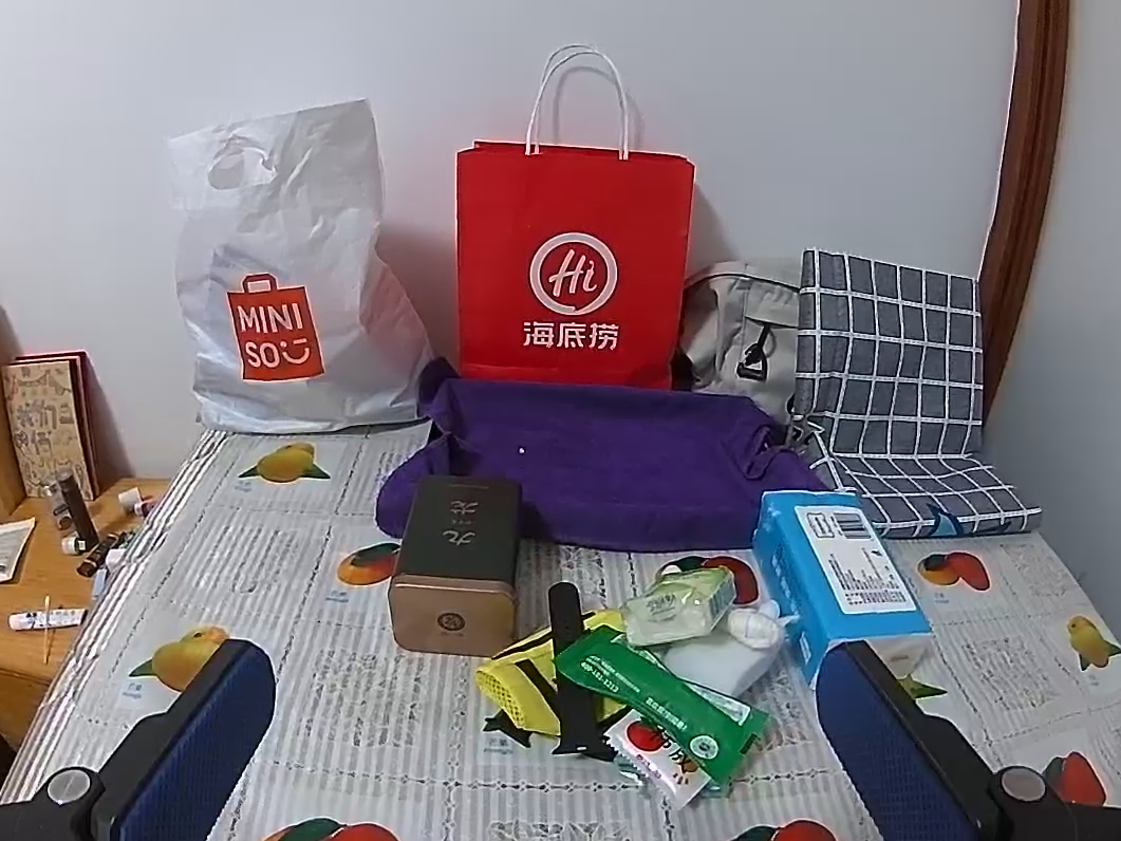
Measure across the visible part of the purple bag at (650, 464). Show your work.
Physical span ~ 35.9 cm
Endpoints: (419, 449), (817, 475)
Span in the image = sqrt((817 - 419)**2 + (475 - 449)**2) = 399 px
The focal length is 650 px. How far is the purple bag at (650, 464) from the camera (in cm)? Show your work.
Distance from the camera = focal length * physical span / span in the image = 650 * 35.9 / 399 = 58.5 cm
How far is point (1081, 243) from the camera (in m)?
0.583
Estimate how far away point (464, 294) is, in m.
0.635
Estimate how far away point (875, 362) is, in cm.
61.9
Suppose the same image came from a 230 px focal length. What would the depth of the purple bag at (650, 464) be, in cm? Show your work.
Distance from the camera = focal length * physical span / span in the image = 230 * 35.9 / 399 = 20.7 cm
